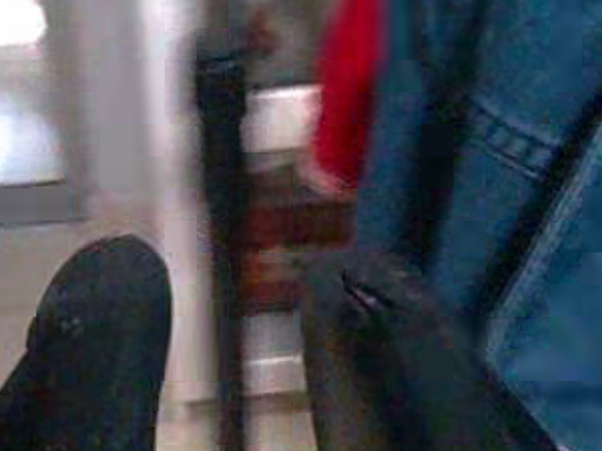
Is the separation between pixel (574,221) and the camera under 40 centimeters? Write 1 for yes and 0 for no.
1

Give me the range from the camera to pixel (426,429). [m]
That's 0.069 meters.

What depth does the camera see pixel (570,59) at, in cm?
It's about 24.4 centimeters away.

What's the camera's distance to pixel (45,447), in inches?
It's about 2.4 inches away.

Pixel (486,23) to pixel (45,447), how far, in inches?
Straight line: 9.2 inches.

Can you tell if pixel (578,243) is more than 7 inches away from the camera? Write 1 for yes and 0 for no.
1

